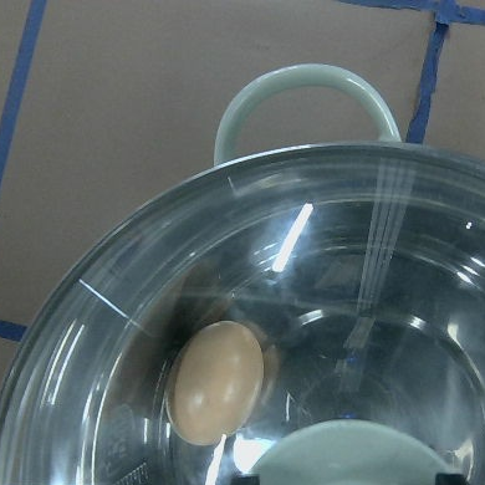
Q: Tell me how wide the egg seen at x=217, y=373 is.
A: about 41 mm
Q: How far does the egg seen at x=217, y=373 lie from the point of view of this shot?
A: about 255 mm
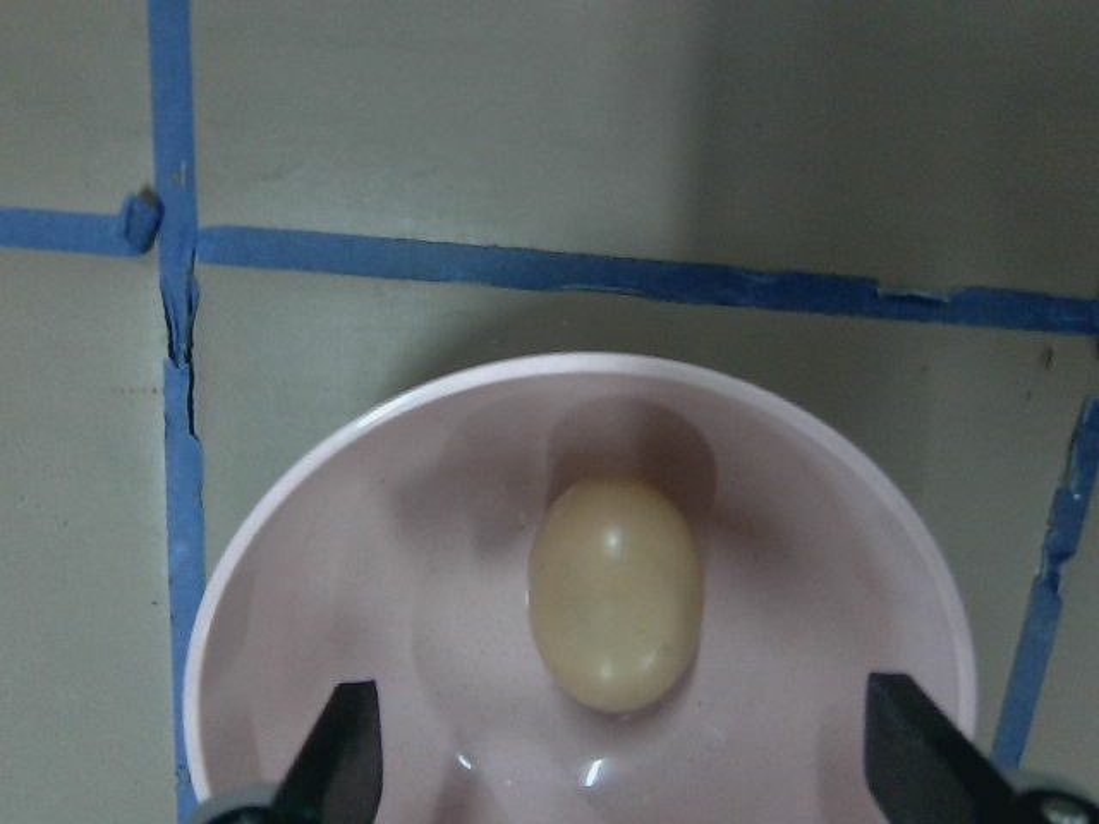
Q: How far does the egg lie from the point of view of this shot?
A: about 182 mm
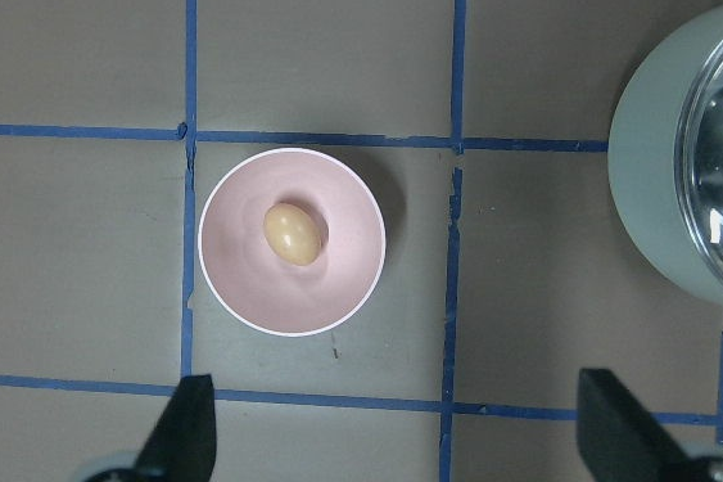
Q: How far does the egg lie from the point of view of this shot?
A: about 500 mm
